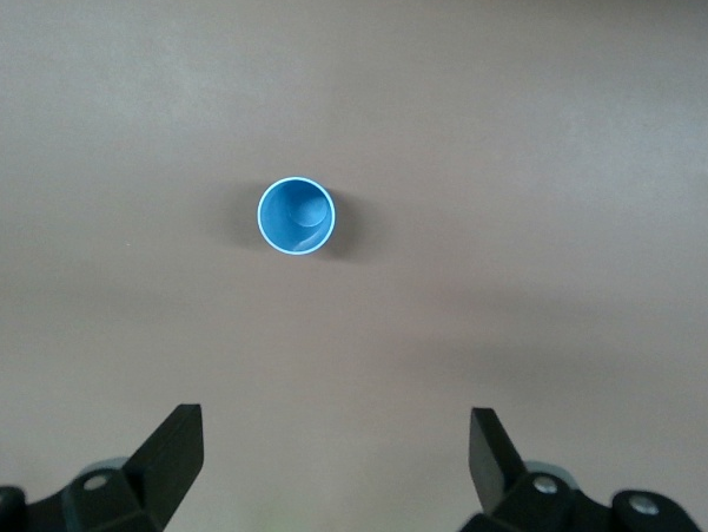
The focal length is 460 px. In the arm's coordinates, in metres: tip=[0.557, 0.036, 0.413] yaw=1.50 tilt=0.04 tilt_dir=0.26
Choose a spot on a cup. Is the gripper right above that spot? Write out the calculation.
Cup: pixel (296, 216)
Spot straight below the gripper: (354, 247)
Gap right in the image ≈ -0.071 m
Gap up in the image ≈ 0.040 m
Image right, in the arm's axes = (cos(yaw), sin(yaw)) = (cos(1.50), sin(1.50)) = (0.071, 0.997)
Image up, in the arm's axes = (-sin(yaw), cos(yaw)) = (-0.997, 0.071)
Move = gap right * image right + gap up * image up = -0.071 * (0.071, 0.997) + 0.040 * (-0.997, 0.071) = (-0.045, -0.068) m
Goal = tip + move = (0.557, 0.036) + (-0.045, -0.068) = (0.512, -0.032) m
Length of the move = sqrt((-0.045)^2 + (-0.068)^2) = 0.082 m
Lined up (within 0.02 m)? 0.082 >= 0.02, so no
